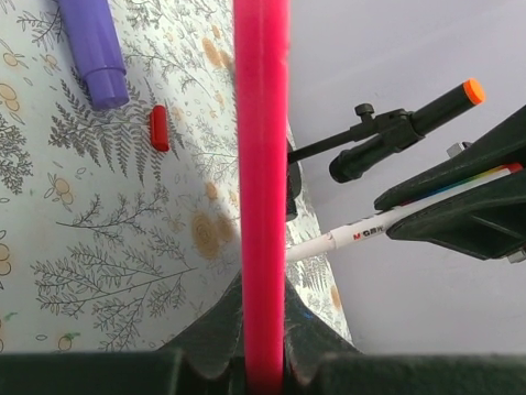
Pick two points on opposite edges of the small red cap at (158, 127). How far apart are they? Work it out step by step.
True size ≈ 4.2 cm
Opposite edges: (157, 104), (160, 151)
Apparent size = sqrt((160 - 157)^2 + (151 - 104)^2) = 47 px
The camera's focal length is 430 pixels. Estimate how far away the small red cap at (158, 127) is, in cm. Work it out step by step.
Distance = focal length * true size / apparent size = 430 * 4.2 / 47 = 38.4 cm
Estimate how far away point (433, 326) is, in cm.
71.3
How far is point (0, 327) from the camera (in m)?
0.201
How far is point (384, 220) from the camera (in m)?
0.209
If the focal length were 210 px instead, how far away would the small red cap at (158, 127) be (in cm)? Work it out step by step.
Distance = focal length * true size / apparent size = 210 * 4.2 / 47 = 18.8 cm
